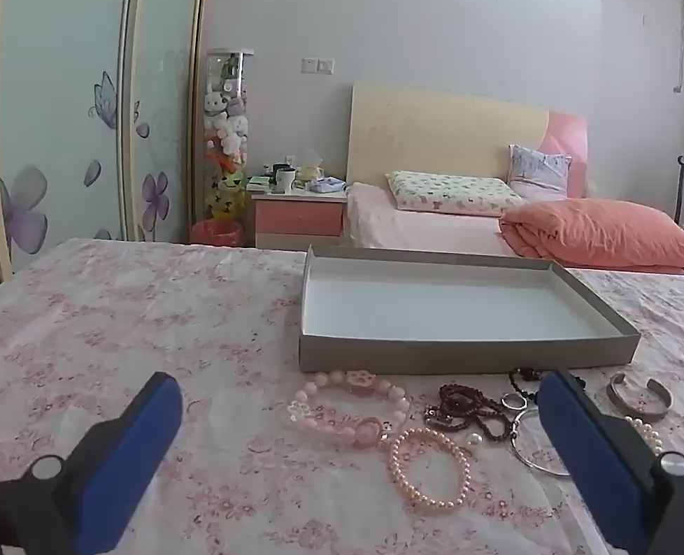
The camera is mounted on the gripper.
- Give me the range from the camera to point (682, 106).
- 225.1 cm
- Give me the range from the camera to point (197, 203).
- 234.2 cm
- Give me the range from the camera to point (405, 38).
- 209.6 cm
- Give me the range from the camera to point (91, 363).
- 31.1 cm
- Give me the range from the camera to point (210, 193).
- 217.4 cm
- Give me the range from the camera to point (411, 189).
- 198.5 cm
